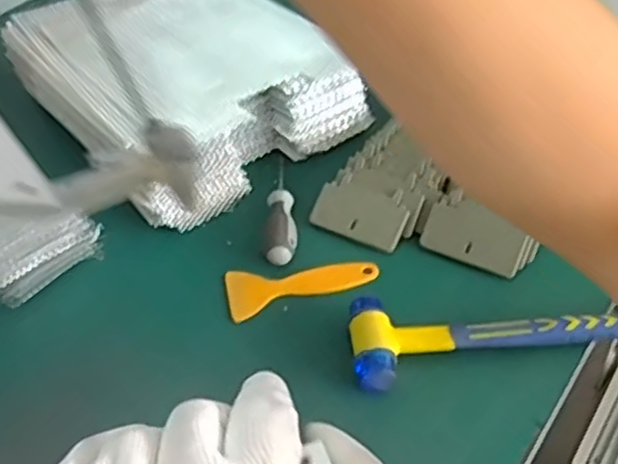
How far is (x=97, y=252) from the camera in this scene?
638 mm

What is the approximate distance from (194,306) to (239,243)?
8.0cm

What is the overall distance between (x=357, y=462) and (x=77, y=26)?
0.720 meters

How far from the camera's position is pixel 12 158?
10.15 inches

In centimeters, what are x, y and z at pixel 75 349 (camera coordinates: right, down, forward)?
(-18.7, 9.4, 57.0)

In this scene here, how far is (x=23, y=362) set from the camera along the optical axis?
560 mm

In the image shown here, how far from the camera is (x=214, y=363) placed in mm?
572

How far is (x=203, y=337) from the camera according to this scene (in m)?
0.583

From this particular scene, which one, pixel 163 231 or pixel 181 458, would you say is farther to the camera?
pixel 163 231

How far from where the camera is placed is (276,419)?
209 millimetres

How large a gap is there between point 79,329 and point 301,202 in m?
0.226

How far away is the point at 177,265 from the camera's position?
630 millimetres

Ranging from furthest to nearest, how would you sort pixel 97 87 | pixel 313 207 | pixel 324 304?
pixel 97 87 → pixel 313 207 → pixel 324 304

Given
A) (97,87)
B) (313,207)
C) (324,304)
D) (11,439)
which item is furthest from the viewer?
(97,87)

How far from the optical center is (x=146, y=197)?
25.68 inches

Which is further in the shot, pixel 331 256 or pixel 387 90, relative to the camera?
pixel 331 256

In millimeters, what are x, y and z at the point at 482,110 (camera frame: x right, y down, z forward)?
(50, -35, 208)

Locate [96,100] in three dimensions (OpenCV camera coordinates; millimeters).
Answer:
(-212, -131, 709)

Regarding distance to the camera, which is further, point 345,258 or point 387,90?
point 345,258

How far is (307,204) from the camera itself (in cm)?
66.4

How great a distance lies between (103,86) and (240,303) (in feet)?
0.961

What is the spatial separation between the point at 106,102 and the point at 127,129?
65 mm

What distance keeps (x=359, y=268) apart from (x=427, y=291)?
0.198 feet
